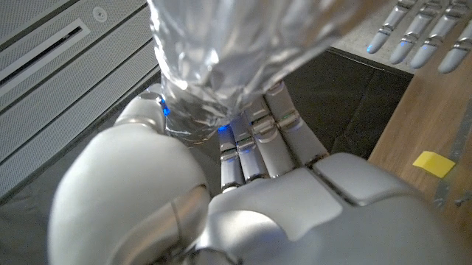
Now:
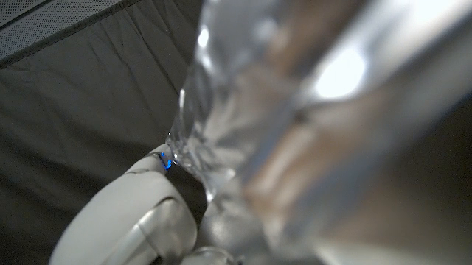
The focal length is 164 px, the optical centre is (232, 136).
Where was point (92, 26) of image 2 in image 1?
[91, 135]
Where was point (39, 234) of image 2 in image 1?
out of view
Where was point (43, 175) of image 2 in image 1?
out of view
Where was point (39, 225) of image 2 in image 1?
out of view
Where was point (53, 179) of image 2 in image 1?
out of view
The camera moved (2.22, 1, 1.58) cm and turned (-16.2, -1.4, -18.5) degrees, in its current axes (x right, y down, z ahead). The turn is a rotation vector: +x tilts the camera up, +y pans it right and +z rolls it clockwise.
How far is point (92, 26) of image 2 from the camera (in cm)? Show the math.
Match in image 1: (91, 135)
Lens distortion: small, but non-square pixels can throw off triangulation
Depth ≈ 58.3 cm
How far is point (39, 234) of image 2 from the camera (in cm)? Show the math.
Match in image 1: out of view, so can't triangulate
Depth ≈ 49.1 cm
